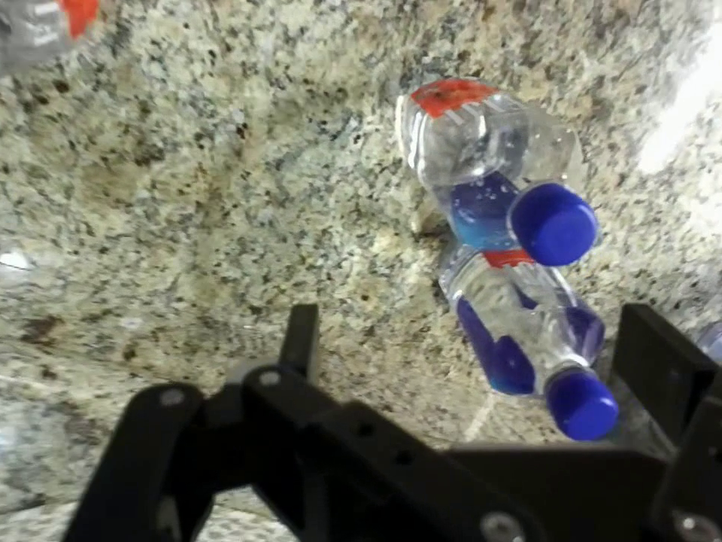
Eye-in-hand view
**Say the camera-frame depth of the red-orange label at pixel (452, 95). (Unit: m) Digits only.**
0.306

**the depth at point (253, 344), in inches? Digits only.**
16.4

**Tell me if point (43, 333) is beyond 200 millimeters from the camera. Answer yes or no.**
Yes.

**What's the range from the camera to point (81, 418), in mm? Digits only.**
307

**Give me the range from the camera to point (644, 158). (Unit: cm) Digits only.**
40.5

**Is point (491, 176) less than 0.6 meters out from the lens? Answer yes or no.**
Yes.

